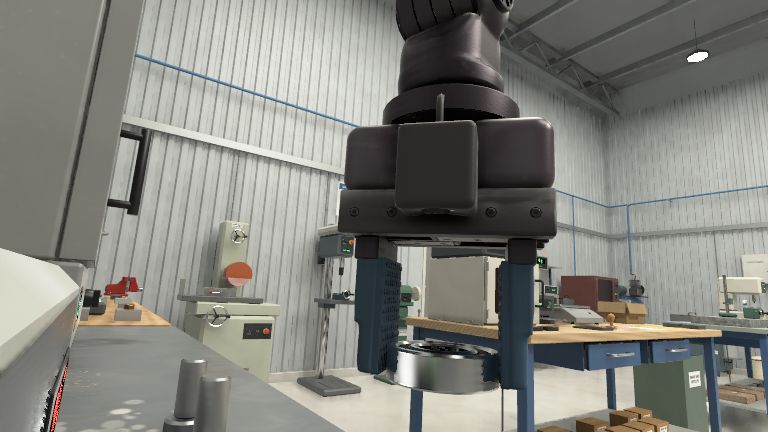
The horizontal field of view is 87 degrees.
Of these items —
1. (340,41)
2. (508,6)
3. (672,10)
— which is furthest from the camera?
(672,10)

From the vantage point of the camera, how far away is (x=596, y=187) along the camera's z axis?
8547 millimetres

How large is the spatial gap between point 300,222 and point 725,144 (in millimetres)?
7517

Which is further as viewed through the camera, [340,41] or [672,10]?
[672,10]

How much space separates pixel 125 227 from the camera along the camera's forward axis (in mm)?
3612

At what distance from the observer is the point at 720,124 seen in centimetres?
726.8

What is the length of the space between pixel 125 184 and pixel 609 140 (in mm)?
9011

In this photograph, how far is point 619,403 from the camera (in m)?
4.160

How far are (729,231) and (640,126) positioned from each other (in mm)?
2625

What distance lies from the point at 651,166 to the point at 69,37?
9.532 meters

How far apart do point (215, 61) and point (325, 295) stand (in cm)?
272.2

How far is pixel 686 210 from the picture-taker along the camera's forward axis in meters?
7.493

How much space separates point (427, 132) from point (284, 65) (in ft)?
16.360

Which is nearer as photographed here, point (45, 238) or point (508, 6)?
point (508, 6)

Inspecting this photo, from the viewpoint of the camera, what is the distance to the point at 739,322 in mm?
3452

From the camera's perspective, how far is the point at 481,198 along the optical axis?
17.4 cm

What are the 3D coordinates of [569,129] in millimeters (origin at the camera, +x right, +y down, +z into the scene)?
(3726, -1737, 8174)

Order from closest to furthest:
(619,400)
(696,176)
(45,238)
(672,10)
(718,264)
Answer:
(45,238) → (619,400) → (672,10) → (718,264) → (696,176)

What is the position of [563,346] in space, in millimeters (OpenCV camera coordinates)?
(814, 592, 1846)

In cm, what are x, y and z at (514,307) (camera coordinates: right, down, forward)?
(5.4, 3.8, 16.8)

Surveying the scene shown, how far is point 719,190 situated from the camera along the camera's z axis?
23.355ft

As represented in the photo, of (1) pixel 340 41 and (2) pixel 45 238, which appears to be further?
(1) pixel 340 41

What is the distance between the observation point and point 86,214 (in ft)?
1.620
